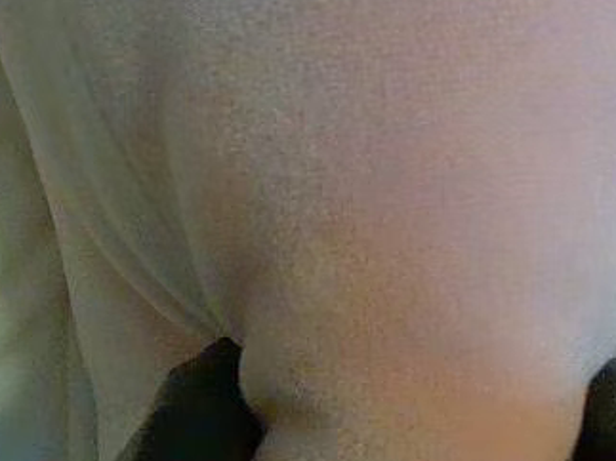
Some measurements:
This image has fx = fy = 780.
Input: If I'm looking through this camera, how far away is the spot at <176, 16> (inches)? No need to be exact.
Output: The depth is 3 inches.
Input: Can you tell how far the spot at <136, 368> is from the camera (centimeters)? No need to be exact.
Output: 12 centimeters or so.
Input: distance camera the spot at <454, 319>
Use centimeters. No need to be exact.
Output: The camera is 6 centimeters from the spot at <454, 319>.
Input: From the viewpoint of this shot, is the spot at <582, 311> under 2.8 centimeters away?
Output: No
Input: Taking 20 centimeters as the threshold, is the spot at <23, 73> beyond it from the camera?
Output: No
